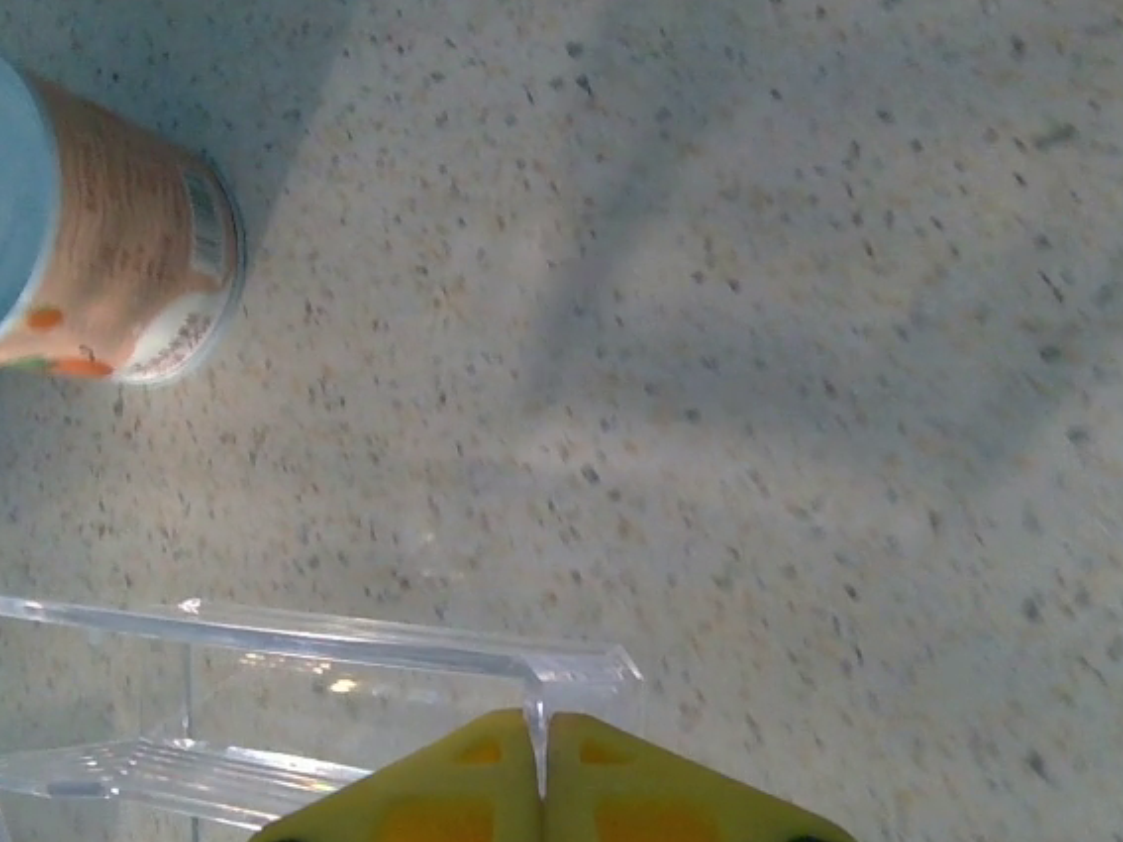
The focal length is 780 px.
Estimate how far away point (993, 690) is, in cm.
16.1
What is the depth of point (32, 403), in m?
0.254
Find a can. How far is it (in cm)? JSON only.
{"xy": [70, 244], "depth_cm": 17.3}
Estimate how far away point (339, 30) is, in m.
0.215
